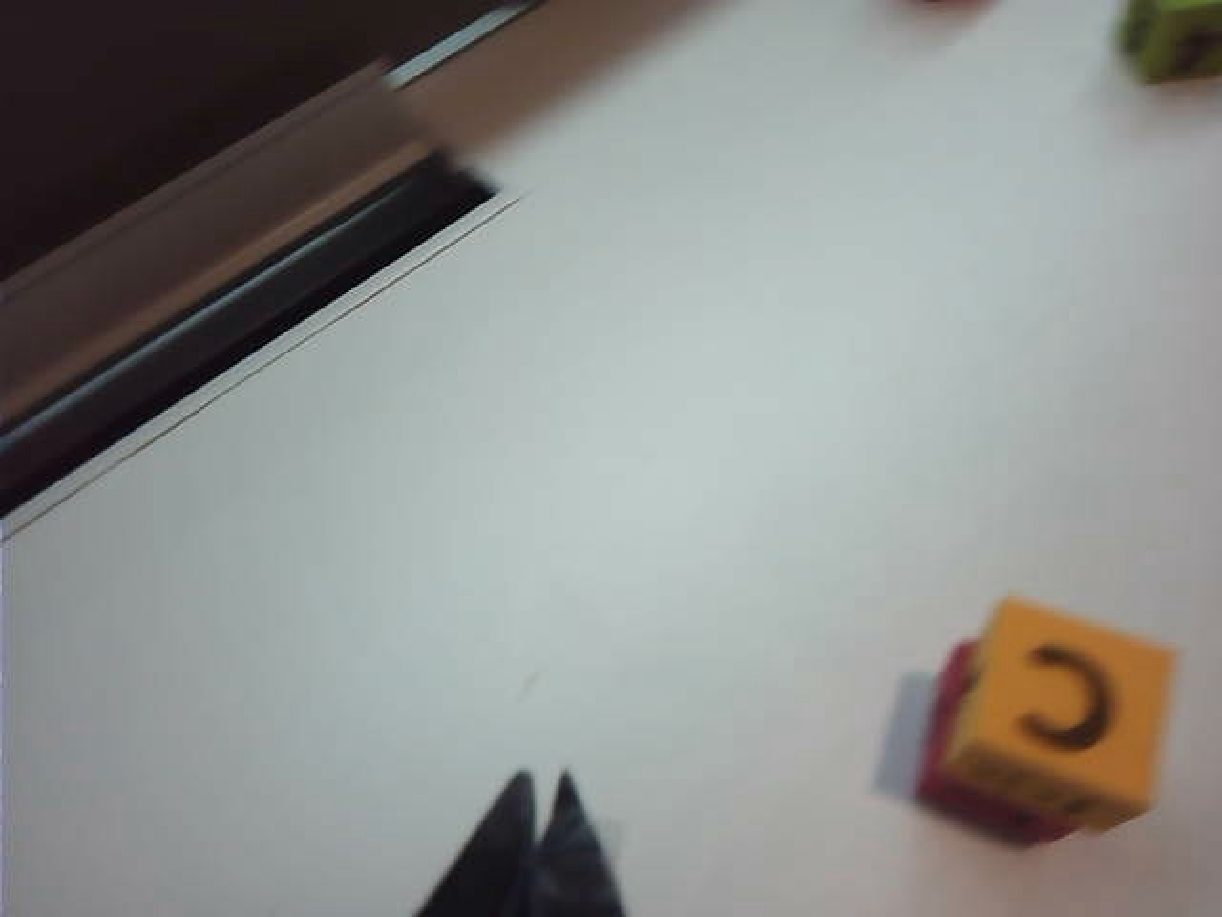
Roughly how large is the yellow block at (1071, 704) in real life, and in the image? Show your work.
Physical span ≈ 6.1 cm
Opposite edges: (1037, 808), (1098, 625)
Span in pixels = √((1098 - 1037)² + (808 - 625)²) = 193 px
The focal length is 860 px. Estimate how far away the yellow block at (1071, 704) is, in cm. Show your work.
Distance = focal length · physical span / span in pixels = 860 · 6.1 / 193 = 27.2 cm
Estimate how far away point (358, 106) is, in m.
0.566
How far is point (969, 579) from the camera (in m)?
0.383
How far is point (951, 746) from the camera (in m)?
0.281
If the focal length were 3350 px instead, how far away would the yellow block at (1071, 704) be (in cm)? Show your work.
Distance = focal length · physical span / span in pixels = 3350 · 6.1 / 193 = 105.9 cm
